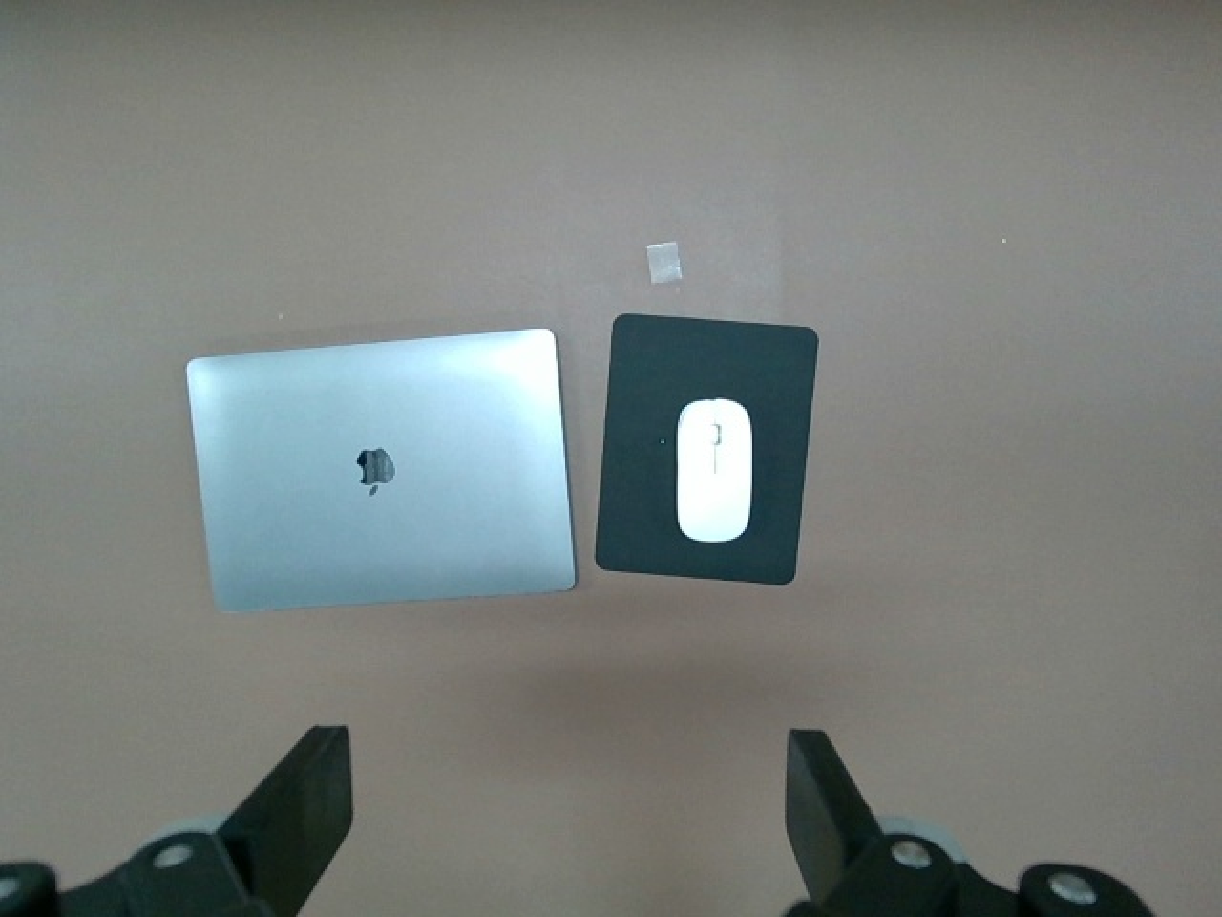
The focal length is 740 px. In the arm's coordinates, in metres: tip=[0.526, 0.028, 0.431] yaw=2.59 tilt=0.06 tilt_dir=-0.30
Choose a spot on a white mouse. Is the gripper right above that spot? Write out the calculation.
White mouse: pixel (715, 425)
Going straight down, the gripper lands at: (635, 488)
Error right in the picture ≈ 0.062 m
Error up in the picture ≈ 0.050 m
Picture right, in the arm's axes = (cos(yaw), sin(yaw)) = (cos(2.59), sin(2.59)) = (-0.852, 0.524)
Picture up, in the arm's axes = (-sin(yaw), cos(yaw)) = (-0.524, -0.852)
Move = error right · picture right + error up · picture up = 0.062 · (-0.852, 0.524) + 0.050 · (-0.524, -0.852) = (-0.079, -0.010) m
Target = tip + move = (0.526, 0.028) + (-0.079, -0.010) = (0.447, 0.018) m
Length of the move = √((-0.079)² + (-0.010)²) = 0.080 m
Lined up (within 0.02 m)? 0.080 ≥ 0.02, so no
